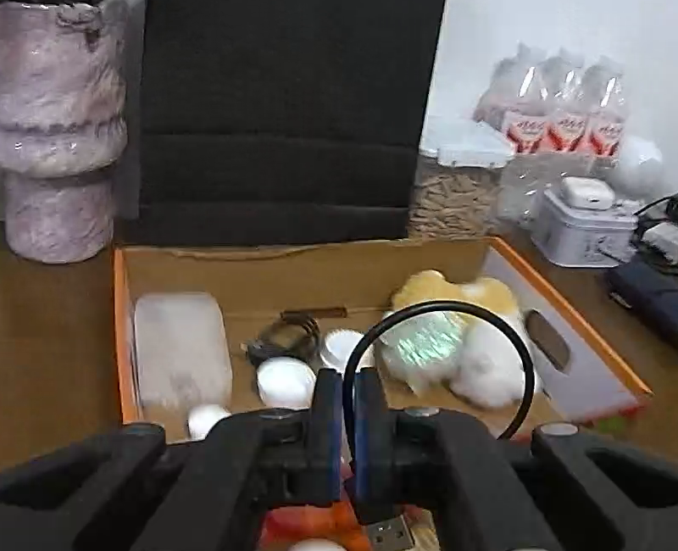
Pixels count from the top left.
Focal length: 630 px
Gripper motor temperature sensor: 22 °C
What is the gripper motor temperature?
The gripper motor temperature is 22 °C.
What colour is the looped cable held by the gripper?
Black.
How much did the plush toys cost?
Can't tell from the photo.
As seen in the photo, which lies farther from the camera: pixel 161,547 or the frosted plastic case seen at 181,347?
the frosted plastic case seen at 181,347
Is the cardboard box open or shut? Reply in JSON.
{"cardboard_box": "open"}
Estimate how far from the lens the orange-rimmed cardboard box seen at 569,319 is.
approx. 46.8 cm
